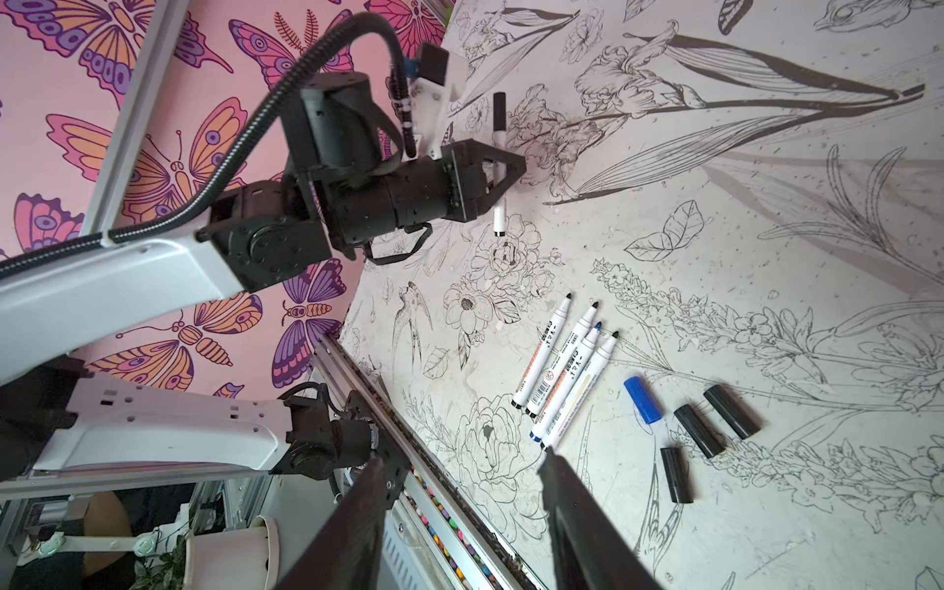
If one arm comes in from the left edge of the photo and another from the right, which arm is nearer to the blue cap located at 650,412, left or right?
right
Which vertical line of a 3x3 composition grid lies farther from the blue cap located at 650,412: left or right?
left
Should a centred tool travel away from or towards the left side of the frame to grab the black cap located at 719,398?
away from
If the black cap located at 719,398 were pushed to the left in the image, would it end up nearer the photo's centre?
yes
